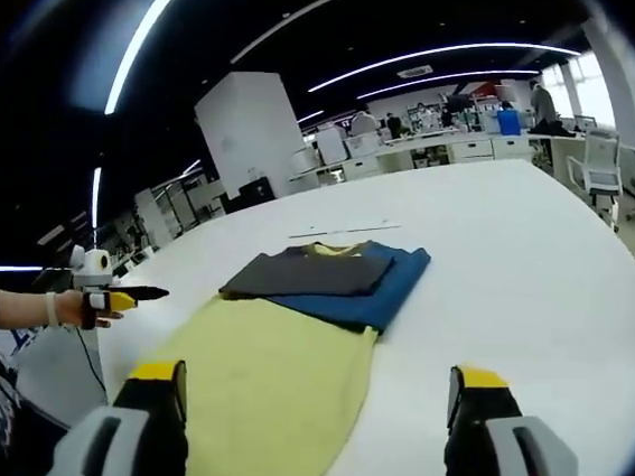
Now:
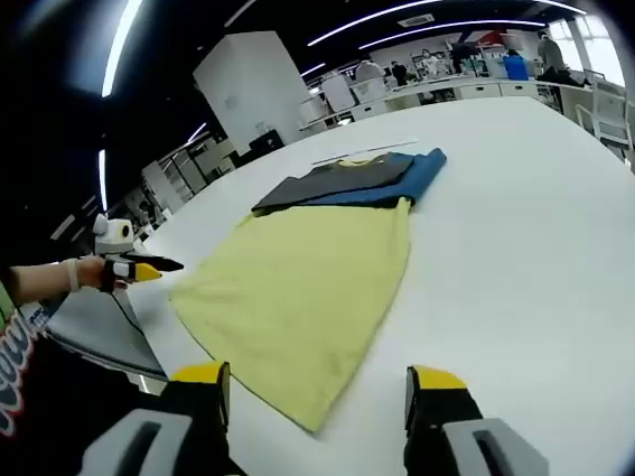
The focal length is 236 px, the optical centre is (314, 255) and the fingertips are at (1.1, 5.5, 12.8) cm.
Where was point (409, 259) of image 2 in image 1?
[362, 409]
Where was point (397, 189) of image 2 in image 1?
[366, 308]
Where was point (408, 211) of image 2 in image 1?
[373, 342]
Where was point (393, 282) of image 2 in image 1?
[339, 441]
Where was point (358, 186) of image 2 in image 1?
[328, 290]
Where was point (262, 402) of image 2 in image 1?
out of view
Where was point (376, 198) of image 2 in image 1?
[342, 318]
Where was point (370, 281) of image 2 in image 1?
[316, 432]
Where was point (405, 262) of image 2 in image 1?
[358, 414]
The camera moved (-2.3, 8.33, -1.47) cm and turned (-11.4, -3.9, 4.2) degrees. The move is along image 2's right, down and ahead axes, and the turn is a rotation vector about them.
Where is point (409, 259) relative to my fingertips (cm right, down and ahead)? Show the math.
Match in image 1: (362, 409)
Lens distortion: too large to triangulate
Estimated depth ≈ 18.5 cm
Right of the camera ≈ 7.9 cm
Down from the camera ≈ 0.3 cm
Offset = (right, down, depth) - fingertips = (7.9, 0.3, 18.5) - (1.1, 5.5, 12.8) = (6.8, -5.2, 5.7) cm
Between the fingers? no
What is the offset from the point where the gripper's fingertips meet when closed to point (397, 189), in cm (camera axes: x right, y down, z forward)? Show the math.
Match in image 1: (366, 308)
Lens distortion: too large to triangulate
Estimated depth ≈ 26.1 cm
Right of the camera ≈ 9.8 cm
Down from the camera ≈ -7.8 cm
Offset = (right, down, depth) - fingertips = (9.8, -7.8, 26.1) - (1.1, 5.5, 12.8) = (8.7, -13.3, 13.3) cm
Between the fingers? no
